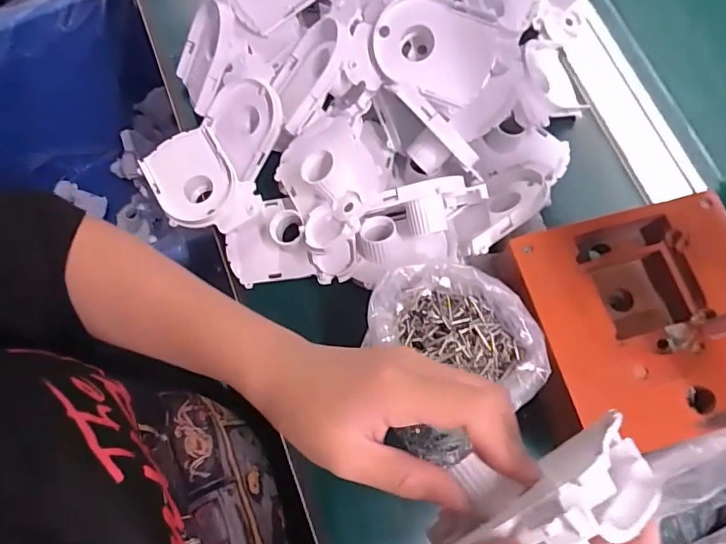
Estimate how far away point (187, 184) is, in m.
0.402
